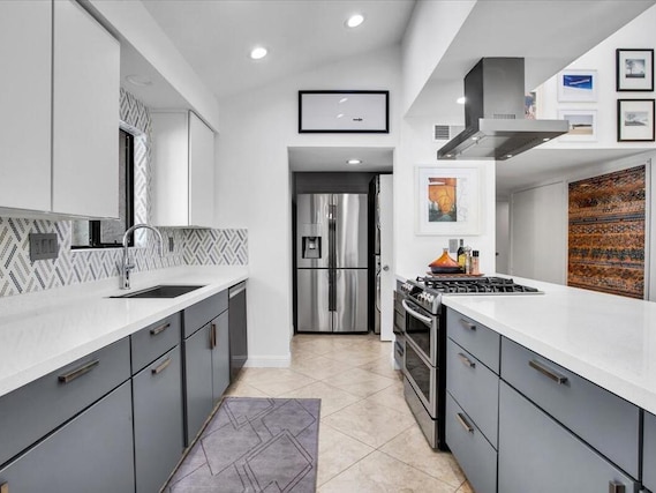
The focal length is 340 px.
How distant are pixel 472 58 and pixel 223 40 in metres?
1.71

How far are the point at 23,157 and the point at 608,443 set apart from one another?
1.86 m

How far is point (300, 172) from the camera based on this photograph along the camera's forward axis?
490 cm

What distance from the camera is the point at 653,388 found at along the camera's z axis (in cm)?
71

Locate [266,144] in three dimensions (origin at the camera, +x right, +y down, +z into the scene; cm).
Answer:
(-59, -98, 330)

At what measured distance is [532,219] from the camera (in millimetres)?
5295

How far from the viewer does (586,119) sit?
3297 millimetres

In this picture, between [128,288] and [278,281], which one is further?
[278,281]

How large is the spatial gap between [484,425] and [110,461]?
4.69 feet

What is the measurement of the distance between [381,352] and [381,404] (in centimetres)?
120

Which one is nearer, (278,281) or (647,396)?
(647,396)

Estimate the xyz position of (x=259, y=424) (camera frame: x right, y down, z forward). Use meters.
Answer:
(-0.45, 1.18, 2.27)

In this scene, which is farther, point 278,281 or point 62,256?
point 278,281

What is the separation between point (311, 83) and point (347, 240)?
1878mm

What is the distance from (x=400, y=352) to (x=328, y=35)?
2725mm

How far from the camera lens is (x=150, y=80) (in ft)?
7.21

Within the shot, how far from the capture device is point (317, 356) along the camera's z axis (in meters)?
3.65

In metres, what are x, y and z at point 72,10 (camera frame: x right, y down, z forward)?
(-1.01, -0.93, 1.33)

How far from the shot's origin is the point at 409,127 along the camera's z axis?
127 inches

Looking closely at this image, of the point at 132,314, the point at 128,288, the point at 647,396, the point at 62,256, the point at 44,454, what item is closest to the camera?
the point at 647,396

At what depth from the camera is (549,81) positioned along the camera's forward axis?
330cm

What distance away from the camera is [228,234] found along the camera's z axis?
3.31 meters

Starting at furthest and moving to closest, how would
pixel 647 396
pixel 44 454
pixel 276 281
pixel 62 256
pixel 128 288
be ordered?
pixel 276 281 → pixel 128 288 → pixel 62 256 → pixel 44 454 → pixel 647 396
